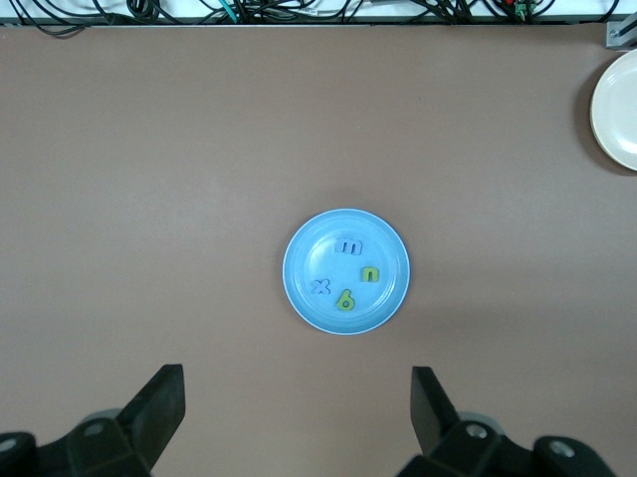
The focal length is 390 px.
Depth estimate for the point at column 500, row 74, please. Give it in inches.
25
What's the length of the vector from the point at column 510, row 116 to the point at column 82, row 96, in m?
0.71
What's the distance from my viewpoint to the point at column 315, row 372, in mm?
635
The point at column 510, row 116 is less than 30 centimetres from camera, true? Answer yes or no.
no
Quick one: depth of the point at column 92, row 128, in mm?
635
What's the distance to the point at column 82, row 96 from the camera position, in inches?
25
